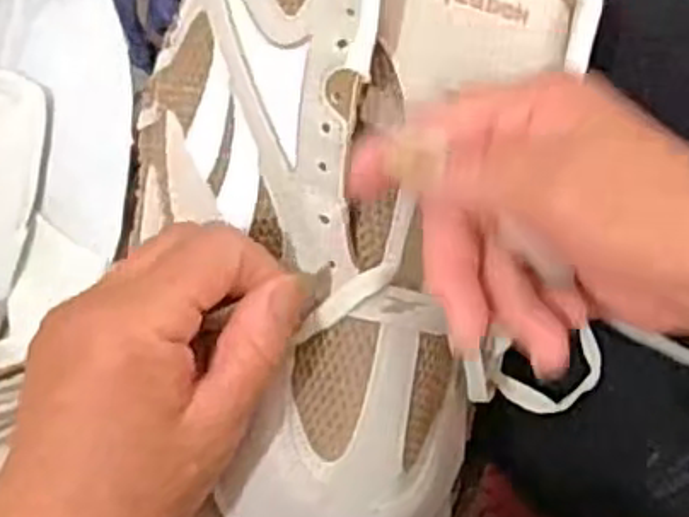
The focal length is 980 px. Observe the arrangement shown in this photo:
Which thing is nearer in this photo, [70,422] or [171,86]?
[70,422]

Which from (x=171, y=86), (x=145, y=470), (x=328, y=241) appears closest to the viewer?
(x=145, y=470)

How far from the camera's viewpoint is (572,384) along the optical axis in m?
0.374

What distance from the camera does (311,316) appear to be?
34.4cm

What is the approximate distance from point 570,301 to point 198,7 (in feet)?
0.570

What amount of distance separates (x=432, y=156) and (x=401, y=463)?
0.109 metres

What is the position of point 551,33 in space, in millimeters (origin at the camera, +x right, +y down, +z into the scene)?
(74, -81, 342)

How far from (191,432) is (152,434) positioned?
1.2 centimetres

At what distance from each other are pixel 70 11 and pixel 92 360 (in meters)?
0.380

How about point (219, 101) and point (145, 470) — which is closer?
point (145, 470)

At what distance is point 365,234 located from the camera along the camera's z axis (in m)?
0.341

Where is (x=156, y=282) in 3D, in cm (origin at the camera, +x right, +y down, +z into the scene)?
(-5.6, 0.7, 30.8)

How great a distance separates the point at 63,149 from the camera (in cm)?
64.1

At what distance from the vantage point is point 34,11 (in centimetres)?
62.9

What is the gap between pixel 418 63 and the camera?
0.328 m

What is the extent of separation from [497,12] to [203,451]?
17.3 cm

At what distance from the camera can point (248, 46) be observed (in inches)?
13.35

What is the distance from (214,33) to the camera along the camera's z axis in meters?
0.355

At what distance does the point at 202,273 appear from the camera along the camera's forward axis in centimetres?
31.4

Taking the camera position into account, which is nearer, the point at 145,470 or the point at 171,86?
the point at 145,470

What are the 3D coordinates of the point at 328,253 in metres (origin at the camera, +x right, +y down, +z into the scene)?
(-0.005, -0.002, 0.341)

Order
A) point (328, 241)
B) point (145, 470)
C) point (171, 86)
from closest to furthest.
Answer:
1. point (145, 470)
2. point (328, 241)
3. point (171, 86)
